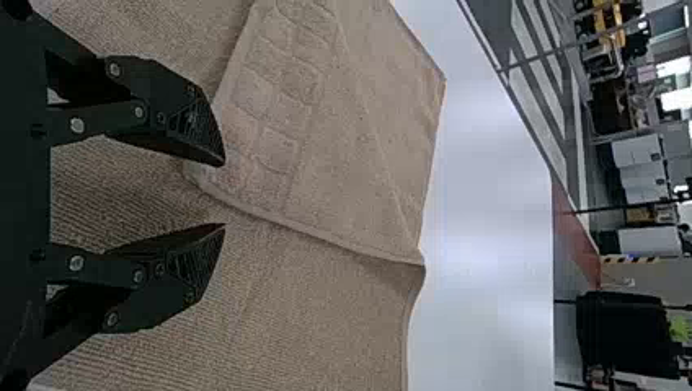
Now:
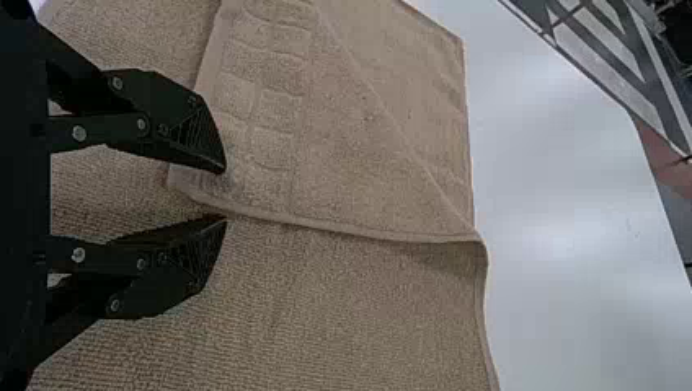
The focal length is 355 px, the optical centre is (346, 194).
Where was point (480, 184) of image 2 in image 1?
[430, 213]
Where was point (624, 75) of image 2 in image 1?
[552, 129]
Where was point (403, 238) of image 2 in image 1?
[365, 251]
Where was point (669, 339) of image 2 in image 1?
[529, 362]
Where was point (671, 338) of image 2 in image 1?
[530, 361]
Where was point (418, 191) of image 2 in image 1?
[385, 212]
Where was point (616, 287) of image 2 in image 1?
[505, 316]
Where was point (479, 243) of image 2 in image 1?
[421, 267]
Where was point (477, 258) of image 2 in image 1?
[415, 278]
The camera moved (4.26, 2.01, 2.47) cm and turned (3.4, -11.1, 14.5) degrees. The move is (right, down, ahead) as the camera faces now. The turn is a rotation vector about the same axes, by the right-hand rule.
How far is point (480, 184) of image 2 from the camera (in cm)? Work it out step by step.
In image 1: (430, 213)
Lens distortion: small
Corrected for the turn = (430, 213) rotated by (-3.4, 11.1, -14.5) degrees = (512, 204)
Parallax in x = 512 - 480 = 32 px
Pixels from centre = 512 - 346 = 166 px
Depth = (focal length * move right - pixels from centre * move ahead) / parallax = (355 * 4.26 - 166 * 2.47) / 32 = (1512.3 - 410.02) / 32 = 1102.28 / 32 = 34.4 cm
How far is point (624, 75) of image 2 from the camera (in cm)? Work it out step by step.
In image 1: (552, 129)
Lens distortion: small
Corrected for the turn = (552, 129) rotated by (-3.4, 11.1, -14.5) degrees = (627, 78)
Parallax in x = 627 - 624 = 3 px, too small to triangulate
Depth ~ 419.4 cm
